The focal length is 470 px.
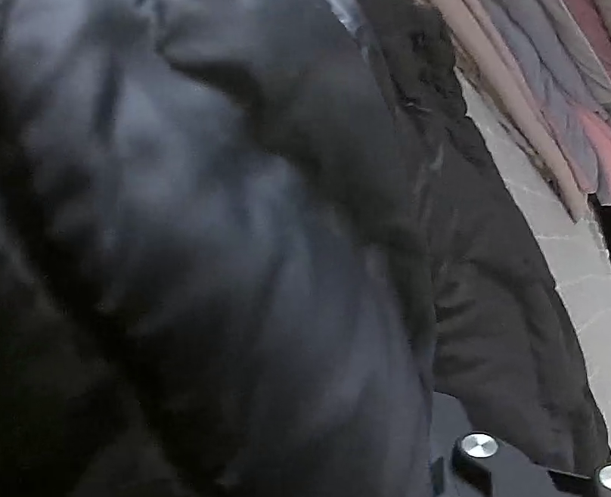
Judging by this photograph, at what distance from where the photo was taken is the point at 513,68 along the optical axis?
0.565 m

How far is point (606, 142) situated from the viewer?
676 millimetres

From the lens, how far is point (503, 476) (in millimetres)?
68

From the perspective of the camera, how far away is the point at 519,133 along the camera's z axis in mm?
642

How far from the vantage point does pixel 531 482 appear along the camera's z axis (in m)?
0.067

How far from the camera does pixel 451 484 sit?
0.070m

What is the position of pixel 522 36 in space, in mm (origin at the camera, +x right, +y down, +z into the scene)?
(293, -288, 543)

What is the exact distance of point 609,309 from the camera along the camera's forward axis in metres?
0.887

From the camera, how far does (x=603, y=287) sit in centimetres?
90.1

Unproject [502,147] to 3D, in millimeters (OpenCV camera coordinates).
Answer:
(270, -139, 596)

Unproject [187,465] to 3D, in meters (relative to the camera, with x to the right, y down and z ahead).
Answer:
(-0.014, 0.026, 0.052)

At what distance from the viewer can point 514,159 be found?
62.7 cm
